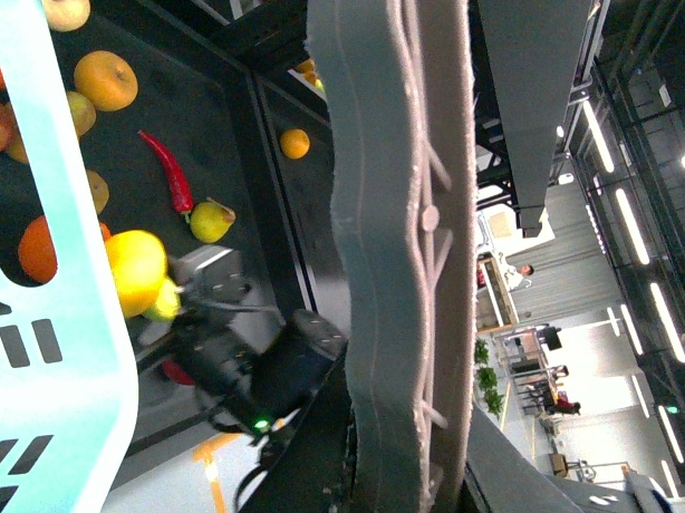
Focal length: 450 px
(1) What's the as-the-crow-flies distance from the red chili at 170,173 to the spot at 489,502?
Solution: 771 mm
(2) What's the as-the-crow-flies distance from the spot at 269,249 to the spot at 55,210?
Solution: 767 mm
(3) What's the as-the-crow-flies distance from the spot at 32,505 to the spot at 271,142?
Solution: 928 mm
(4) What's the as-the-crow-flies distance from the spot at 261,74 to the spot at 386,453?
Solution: 1135 mm
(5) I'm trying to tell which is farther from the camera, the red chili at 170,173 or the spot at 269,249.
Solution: the spot at 269,249
